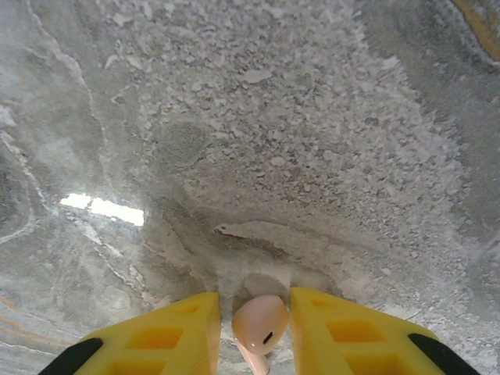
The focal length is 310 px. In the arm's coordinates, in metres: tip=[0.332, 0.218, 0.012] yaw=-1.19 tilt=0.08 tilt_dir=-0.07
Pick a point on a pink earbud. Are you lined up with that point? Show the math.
Pink earbud: at (261, 320)
Spot straight below the gripper: (254, 303)
Error right in the image ~ 0.002 m
Error up in the image ~ -0.001 m
Image right, in the arm's axes = (cos(yaw), sin(yaw)) = (cos(-1.19), sin(-1.19)) = (0.372, -0.928)
Image up, in the arm's axes = (-sin(yaw), cos(yaw)) = (0.928, 0.372)
Move = error right * image right + error up * image up = 0.002 * (0.372, -0.928) + (-0.001) * (0.928, 0.372) = (0.000, -0.002) m
Goal = tip + move = (0.332, 0.218) + (0.000, -0.002) = (0.332, 0.216) m
Distance to move = sqrt(0.000**2 + (-0.002)**2) = 0.002 m
Lined up (within 0.02 m)? 0.002 < 0.02, so yes
